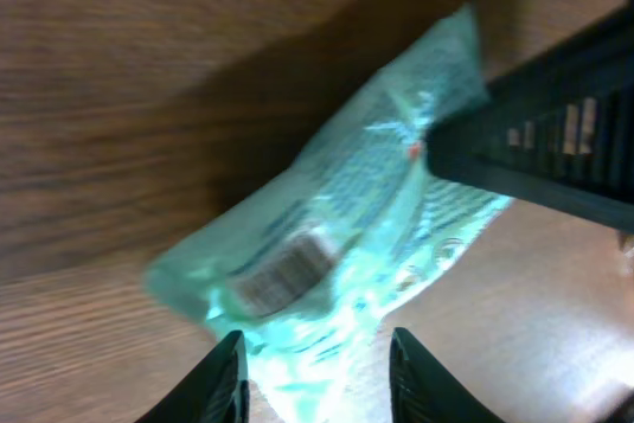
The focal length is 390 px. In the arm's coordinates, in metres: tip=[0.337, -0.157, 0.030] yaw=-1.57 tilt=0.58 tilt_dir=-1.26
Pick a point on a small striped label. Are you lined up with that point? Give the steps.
Small striped label: pixel (300, 266)
Going straight down, the gripper lands at: (297, 330)
Offset right in the picture ≈ 0.002 m
Offset up in the picture ≈ 0.018 m
Picture right, in the arm's axes = (cos(yaw), sin(yaw)) = (cos(-1.57), sin(-1.57)) = (0.001, -1.000)
Picture up, in the arm's axes = (-sin(yaw), cos(yaw)) = (1.000, 0.001)
Move = offset right × picture right + offset up × picture up = 0.002 × (0.001, -1.000) + 0.018 × (1.000, 0.001) = (0.018, -0.002) m
Target = tip + move = (0.337, -0.157) + (0.018, -0.002) = (0.355, -0.159) m
Length of the move = √(0.018² + (-0.002)²) = 0.018 m
Lined up (within 0.02 m)? 0.018 < 0.02, so yes
